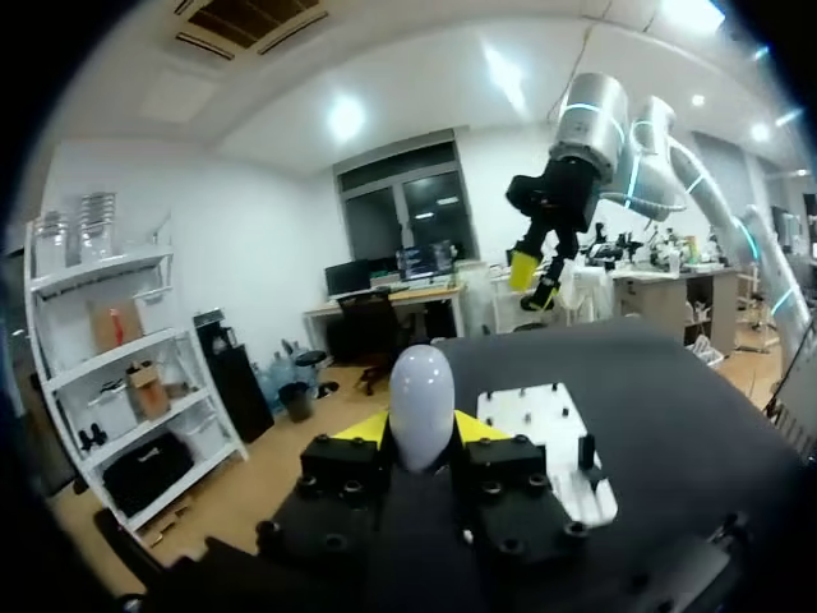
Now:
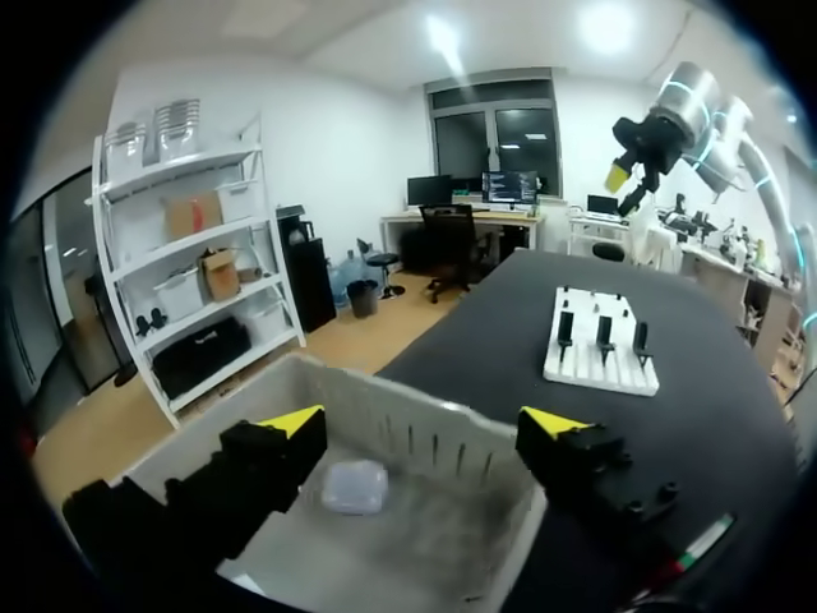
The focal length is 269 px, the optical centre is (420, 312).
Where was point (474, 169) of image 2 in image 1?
[389, 246]
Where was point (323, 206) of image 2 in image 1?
[243, 307]
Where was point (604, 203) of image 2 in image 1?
hidden
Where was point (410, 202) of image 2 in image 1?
[330, 292]
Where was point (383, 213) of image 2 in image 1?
[305, 308]
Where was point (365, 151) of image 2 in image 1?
[280, 244]
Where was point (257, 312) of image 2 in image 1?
[192, 427]
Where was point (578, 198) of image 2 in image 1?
[497, 256]
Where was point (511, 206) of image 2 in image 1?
[430, 280]
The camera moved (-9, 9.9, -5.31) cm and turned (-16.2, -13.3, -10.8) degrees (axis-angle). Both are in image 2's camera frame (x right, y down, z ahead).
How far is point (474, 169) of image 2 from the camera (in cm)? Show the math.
Match in image 1: (389, 246)
Lens distortion: too large to triangulate
Depth ≈ 300.4 cm
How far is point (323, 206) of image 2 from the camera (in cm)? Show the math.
Match in image 1: (243, 307)
Lens distortion: too large to triangulate
Depth ≈ 225.2 cm
